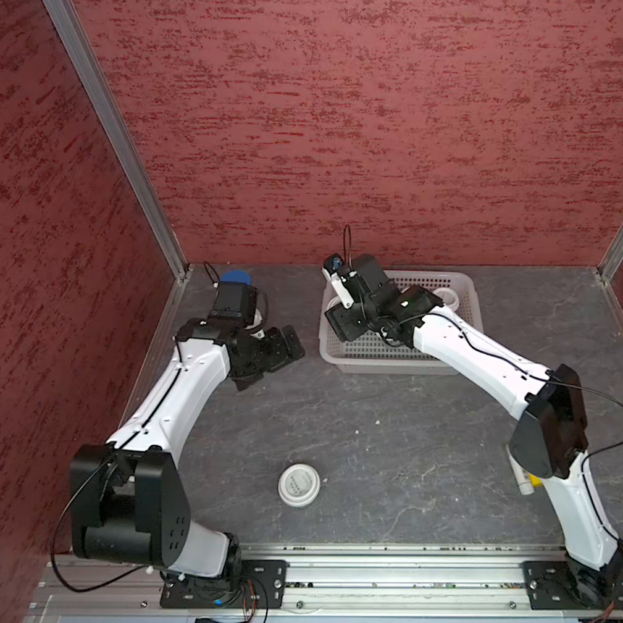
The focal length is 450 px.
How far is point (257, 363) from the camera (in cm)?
74.0
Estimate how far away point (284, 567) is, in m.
0.769
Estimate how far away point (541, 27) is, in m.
0.804
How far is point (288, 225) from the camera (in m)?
1.160
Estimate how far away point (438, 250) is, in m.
1.229
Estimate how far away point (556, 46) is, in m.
0.827
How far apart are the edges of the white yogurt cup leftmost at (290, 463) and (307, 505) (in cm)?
7.6
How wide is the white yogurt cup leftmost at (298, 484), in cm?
7.6
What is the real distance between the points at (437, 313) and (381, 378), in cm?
42.0
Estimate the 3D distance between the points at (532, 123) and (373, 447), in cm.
75.4
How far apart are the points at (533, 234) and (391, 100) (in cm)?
52.9
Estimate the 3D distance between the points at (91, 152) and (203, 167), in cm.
22.2
